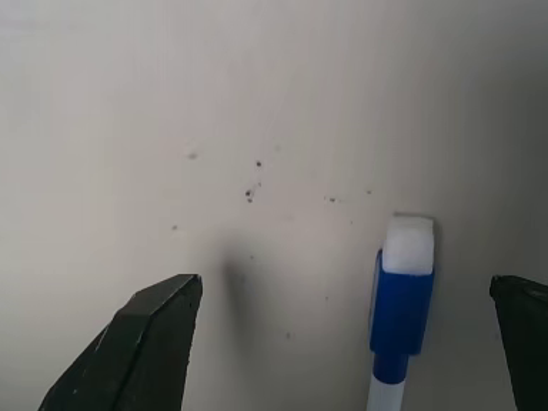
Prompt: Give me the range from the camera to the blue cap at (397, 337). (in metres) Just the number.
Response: 0.134

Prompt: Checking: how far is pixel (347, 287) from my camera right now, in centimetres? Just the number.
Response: 13.6

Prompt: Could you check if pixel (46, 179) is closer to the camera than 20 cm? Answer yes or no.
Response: yes

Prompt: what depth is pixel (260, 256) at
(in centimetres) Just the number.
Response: 13.5

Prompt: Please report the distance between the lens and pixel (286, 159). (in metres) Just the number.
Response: 0.124

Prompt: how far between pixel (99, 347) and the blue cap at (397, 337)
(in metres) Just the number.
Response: 0.074

